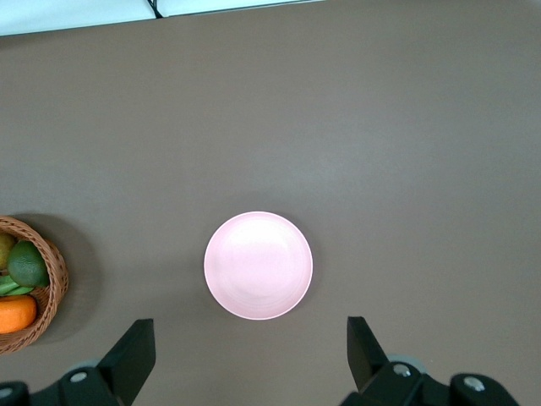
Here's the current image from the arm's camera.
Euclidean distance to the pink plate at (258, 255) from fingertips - 447 mm.
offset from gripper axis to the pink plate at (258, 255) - 12 mm left, 87 mm down.
